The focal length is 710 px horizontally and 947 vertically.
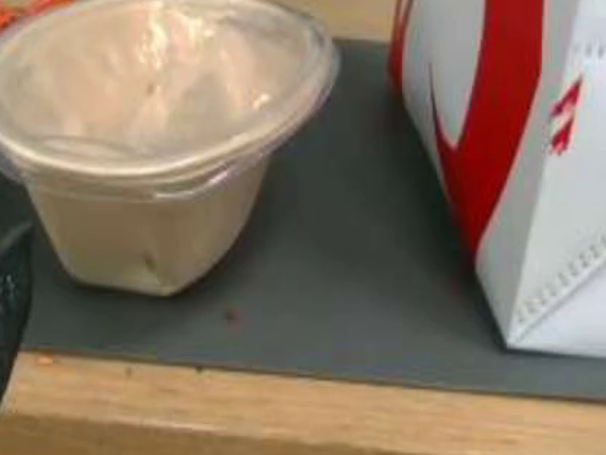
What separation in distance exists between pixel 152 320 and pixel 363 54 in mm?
356

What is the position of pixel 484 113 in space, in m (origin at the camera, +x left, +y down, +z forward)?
(-0.080, -0.038, 0.316)

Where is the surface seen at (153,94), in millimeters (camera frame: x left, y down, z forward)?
(77, -52, 363)

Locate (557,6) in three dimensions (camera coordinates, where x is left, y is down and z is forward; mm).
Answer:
(-91, -60, 259)

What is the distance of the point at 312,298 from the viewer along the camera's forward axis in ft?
1.035

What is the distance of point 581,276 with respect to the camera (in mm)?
285

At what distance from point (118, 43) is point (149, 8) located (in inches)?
1.03

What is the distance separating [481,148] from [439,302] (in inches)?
2.17

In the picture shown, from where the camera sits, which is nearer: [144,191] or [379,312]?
[144,191]

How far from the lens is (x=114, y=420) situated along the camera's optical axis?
0.248 m

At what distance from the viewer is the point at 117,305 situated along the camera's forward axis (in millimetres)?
297

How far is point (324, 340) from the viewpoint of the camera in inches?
11.50

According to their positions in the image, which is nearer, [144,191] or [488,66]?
[144,191]

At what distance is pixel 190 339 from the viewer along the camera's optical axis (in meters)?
0.285

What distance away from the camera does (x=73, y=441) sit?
0.816 ft

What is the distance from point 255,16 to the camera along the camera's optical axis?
1.254ft

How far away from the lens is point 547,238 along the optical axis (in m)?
0.278

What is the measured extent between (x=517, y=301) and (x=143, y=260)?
0.494 feet

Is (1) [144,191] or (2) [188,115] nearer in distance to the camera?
(1) [144,191]

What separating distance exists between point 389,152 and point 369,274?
0.125 metres

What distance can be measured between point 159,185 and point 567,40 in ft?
0.486
